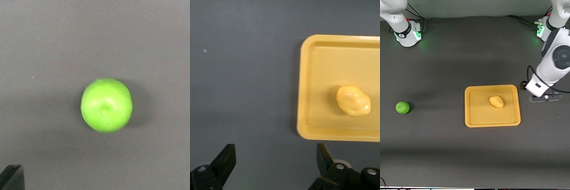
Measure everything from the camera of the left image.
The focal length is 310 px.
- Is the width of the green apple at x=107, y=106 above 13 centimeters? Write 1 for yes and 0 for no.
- 0
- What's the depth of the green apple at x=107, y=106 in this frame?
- 42.8 centimeters
